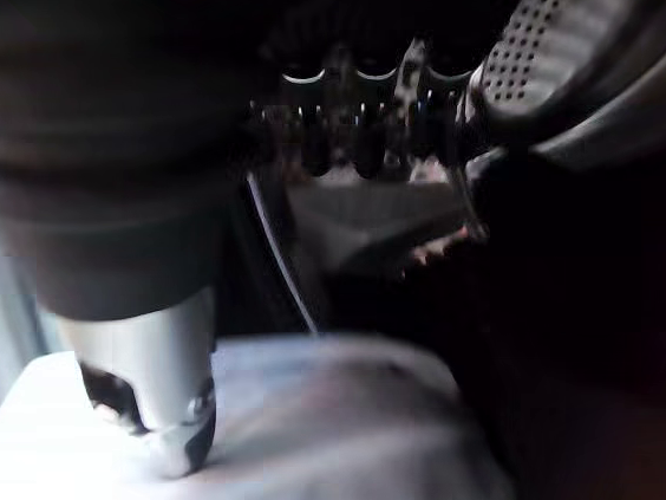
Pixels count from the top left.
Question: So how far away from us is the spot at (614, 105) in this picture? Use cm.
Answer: 12.5 centimeters

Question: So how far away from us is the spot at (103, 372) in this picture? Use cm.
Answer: 7.0 centimeters

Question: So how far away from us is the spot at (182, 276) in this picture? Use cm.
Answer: 6.6 centimeters

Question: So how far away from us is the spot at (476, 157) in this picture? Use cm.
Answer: 14.3 centimeters

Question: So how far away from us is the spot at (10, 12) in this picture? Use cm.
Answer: 3.9 centimeters

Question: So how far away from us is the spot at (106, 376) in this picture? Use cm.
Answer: 7.1 centimeters

